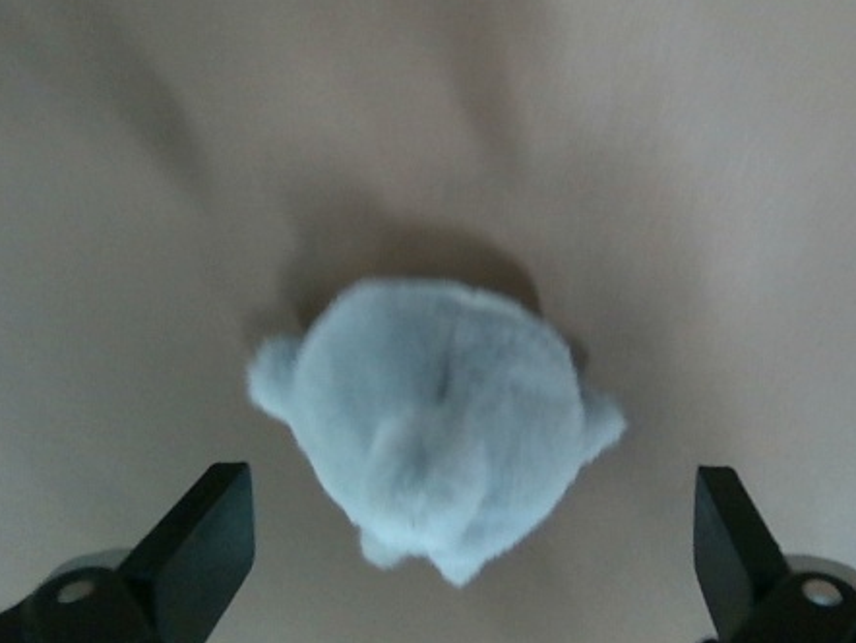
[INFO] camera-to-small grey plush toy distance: 8.2 inches.
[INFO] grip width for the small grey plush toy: 3.2 inches.
